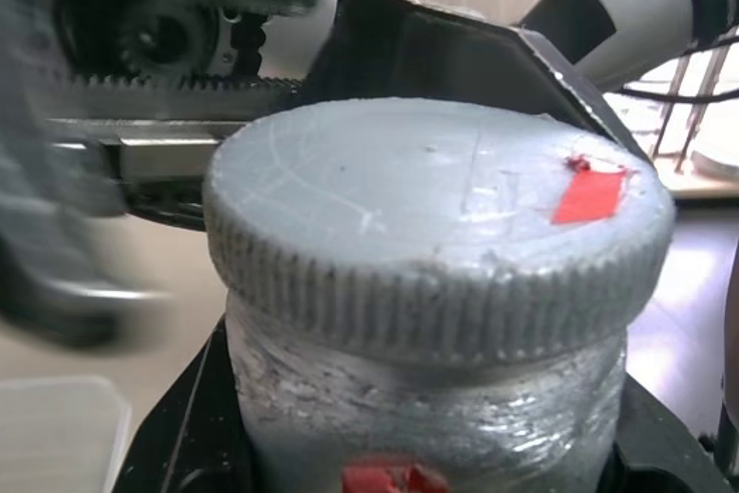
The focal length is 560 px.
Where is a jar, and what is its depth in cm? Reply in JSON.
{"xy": [426, 362], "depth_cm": 5.1}
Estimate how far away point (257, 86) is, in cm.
10.2
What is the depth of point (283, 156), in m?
0.061
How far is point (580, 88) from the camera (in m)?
0.074
